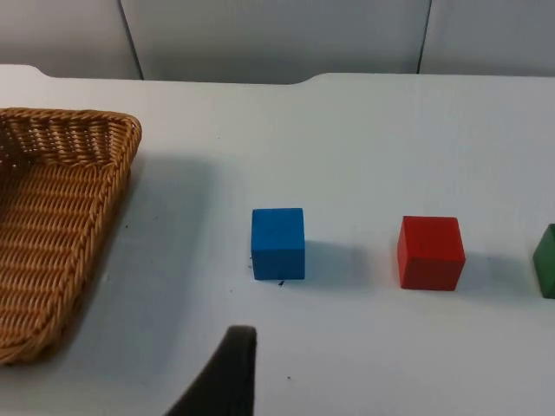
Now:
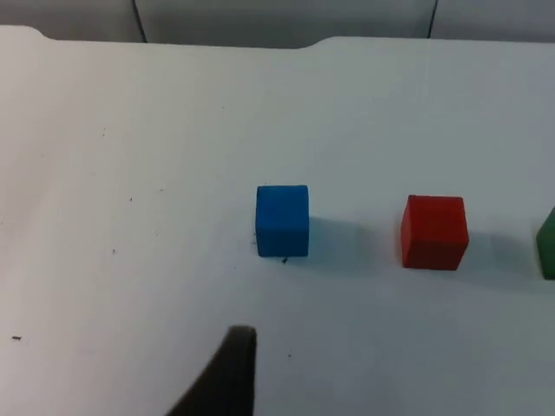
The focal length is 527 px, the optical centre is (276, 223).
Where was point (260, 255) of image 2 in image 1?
[256, 278]
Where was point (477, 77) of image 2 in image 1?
[466, 106]
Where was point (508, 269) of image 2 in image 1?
[506, 288]
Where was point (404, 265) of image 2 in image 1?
[402, 286]
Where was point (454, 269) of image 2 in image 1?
[453, 289]
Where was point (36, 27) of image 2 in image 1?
[36, 65]
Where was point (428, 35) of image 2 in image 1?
[418, 71]
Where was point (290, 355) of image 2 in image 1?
[288, 378]
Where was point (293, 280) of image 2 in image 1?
[290, 302]
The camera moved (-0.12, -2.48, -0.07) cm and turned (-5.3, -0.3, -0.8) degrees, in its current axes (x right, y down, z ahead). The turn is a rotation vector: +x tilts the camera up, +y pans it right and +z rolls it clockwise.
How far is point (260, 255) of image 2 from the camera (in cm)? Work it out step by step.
In image 1: (256, 278)
Lens distortion: small
Corrected for the turn = (256, 278) rotated by (5.3, 0.3, 0.8) degrees = (258, 229)
Disparity in y = 229 - 255 = -26 px
Pixels from centre = 229 - 223 = 6 px
Depth = (focal length · move down - pixels from centre · move ahead) / disparity = (527 · (-2.48) - 6 · (-0.07)) / (-26) = (-1306.96 - (-0.42)) / (-26) = -1306.54 / (-26) = 50.3 cm
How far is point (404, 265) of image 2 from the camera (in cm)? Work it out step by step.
In image 1: (402, 286)
Lens distortion: small
Corrected for the turn = (402, 286) rotated by (5.3, 0.3, 0.8) degrees = (403, 239)
Disparity in y = 239 - 265 = -26 px
Pixels from centre = 239 - 223 = 16 px
Depth = (focal length · move down - pixels from centre · move ahead) / disparity = (527 · (-2.48) - 16 · (-0.07)) / (-26) = (-1306.96 - (-1.12)) / (-26) = -1305.84 / (-26) = 50.2 cm
